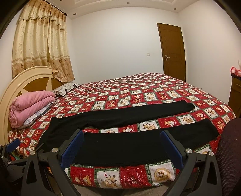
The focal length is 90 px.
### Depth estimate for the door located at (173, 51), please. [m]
Roughly 2.058 m from the viewpoint.

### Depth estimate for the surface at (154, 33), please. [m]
Roughly 1.897 m from the viewpoint.

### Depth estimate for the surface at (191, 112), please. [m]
Roughly 0.372 m from the viewpoint.

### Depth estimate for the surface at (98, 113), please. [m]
Roughly 0.488 m from the viewpoint.

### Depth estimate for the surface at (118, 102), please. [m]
Roughly 0.628 m from the viewpoint.

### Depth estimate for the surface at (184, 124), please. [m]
Roughly 0.320 m from the viewpoint.

